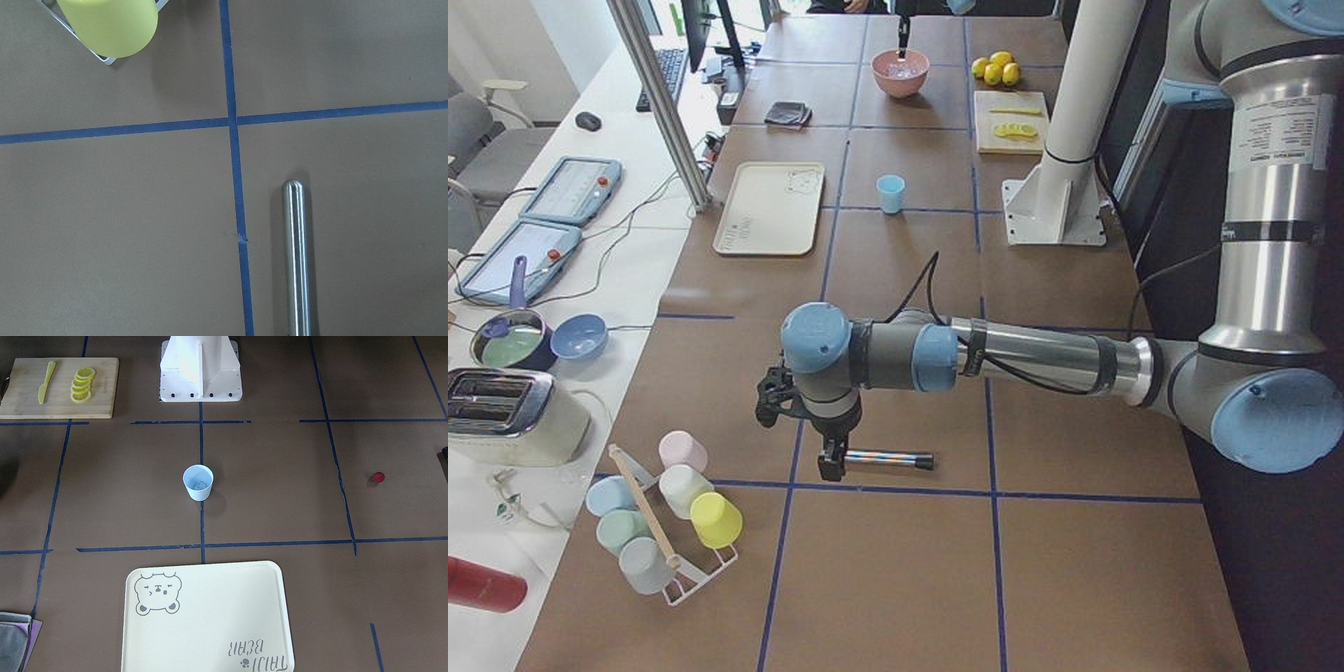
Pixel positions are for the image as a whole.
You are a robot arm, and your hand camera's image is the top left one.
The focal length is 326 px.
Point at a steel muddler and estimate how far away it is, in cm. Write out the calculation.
Position in the image: (297, 258)
Opposite edges: (286, 258), (306, 257)
Apparent size = sqrt((306 - 286)^2 + (258 - 257)^2) = 20 px
Actual size: about 2.2 cm
Distance from the camera = focal length * actual size / apparent size = 326 * 2.2 / 20 = 35.9 cm
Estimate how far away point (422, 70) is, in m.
0.37
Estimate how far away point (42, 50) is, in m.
0.37
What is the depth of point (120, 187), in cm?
37.3
